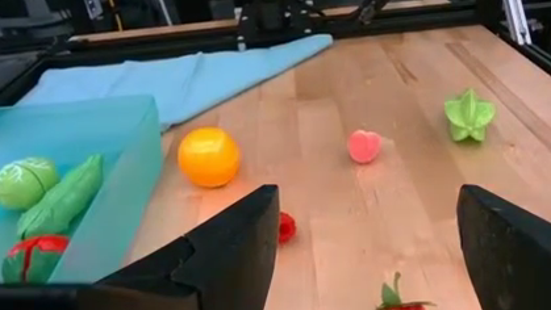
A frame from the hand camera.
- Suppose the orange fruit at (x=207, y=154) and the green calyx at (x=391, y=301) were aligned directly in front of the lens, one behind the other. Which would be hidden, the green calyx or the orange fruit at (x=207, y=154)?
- The orange fruit
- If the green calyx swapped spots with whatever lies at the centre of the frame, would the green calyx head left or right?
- Left
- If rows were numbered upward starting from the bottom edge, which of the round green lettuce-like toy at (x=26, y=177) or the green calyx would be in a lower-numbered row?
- The green calyx
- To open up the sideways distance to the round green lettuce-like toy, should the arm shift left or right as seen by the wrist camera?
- Right
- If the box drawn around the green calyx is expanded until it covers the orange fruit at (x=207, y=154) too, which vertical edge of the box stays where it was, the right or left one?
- Right
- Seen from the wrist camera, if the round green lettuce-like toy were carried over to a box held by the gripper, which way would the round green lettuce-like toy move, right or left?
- Right
